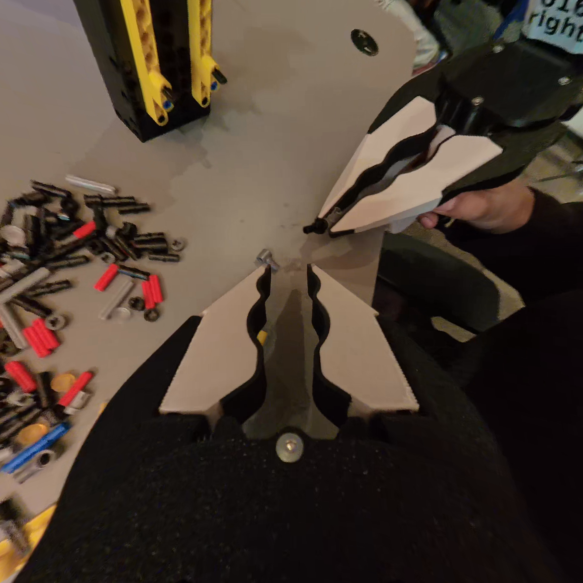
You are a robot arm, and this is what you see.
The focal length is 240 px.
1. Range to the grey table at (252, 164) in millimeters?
183 mm
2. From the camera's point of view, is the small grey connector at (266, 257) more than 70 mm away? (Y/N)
Y
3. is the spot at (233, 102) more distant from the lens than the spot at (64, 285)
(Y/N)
Y
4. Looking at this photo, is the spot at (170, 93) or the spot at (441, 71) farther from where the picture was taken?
the spot at (441, 71)
